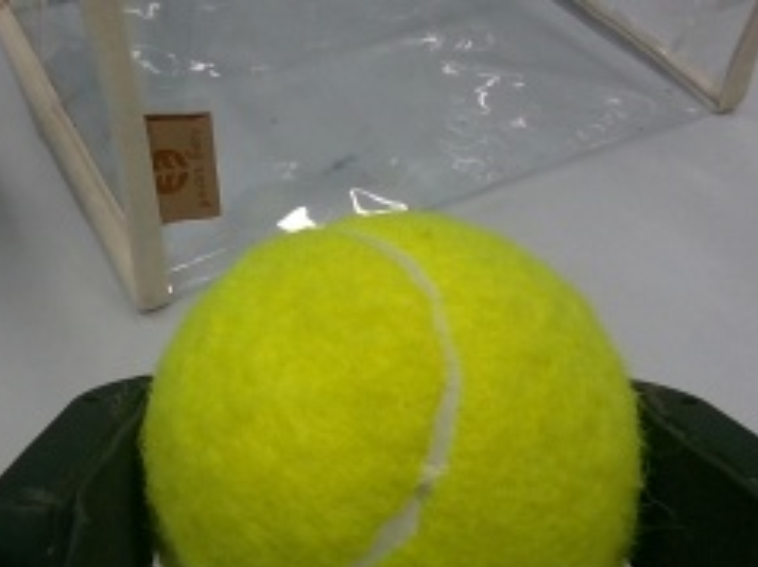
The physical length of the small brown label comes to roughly 1 inch.
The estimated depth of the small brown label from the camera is 7 inches.
